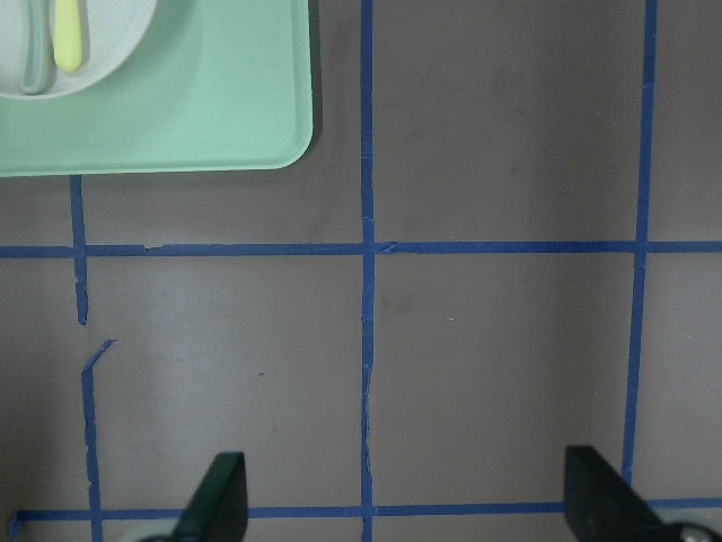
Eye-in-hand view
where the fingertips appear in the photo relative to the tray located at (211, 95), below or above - below
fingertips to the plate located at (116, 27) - left 0.212 m, up 0.226 m, forward 0.280 m
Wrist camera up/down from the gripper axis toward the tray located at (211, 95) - up
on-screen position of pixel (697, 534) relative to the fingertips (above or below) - below
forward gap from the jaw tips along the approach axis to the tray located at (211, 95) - 0.285 m
